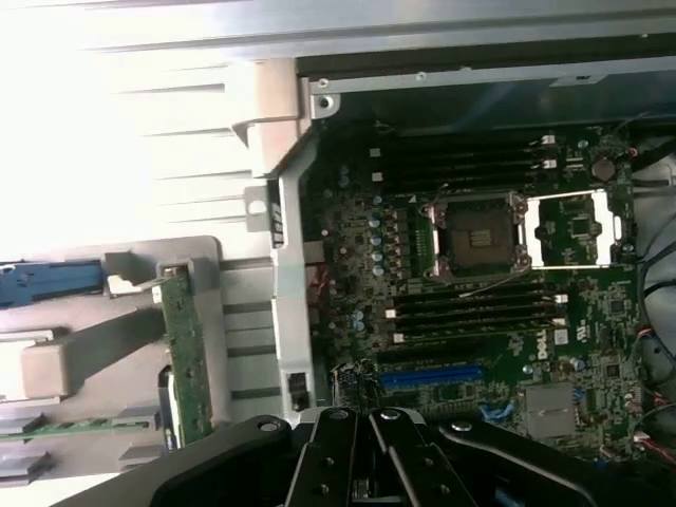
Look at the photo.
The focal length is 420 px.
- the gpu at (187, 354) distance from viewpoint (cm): 31.8
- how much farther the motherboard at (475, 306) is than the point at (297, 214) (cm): 13.9
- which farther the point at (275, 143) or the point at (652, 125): point at (652, 125)
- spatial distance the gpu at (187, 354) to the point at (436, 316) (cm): 20.7
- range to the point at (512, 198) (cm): 36.1
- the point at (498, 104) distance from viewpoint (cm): 28.8
